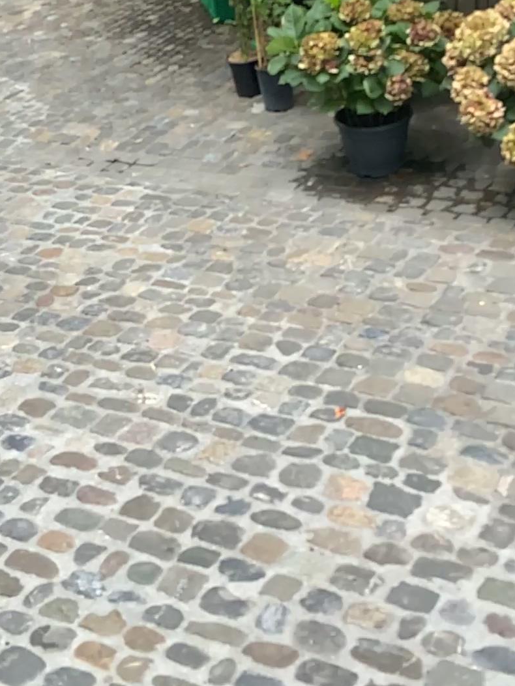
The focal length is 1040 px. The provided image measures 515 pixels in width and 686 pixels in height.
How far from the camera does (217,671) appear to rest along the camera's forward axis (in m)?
2.01

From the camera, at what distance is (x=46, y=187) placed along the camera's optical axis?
14.4ft

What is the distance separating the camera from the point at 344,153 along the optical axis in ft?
13.4

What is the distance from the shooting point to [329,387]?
9.19 feet

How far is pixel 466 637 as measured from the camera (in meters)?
2.01

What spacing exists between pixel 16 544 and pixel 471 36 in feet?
7.06

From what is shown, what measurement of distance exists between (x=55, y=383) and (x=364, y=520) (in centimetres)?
108

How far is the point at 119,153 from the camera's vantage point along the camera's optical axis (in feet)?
15.3

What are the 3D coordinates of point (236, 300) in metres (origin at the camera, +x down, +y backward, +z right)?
(-0.14, -3.30, -0.07)

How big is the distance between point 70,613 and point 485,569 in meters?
0.86

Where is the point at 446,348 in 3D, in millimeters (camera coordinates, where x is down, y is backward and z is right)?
(16, -2899, 526)

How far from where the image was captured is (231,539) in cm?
233

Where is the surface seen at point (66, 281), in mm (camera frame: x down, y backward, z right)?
(-216, -3572, -665)

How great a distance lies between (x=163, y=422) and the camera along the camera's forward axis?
2762mm

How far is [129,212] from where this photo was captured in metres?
4.05

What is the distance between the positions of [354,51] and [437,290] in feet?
3.64
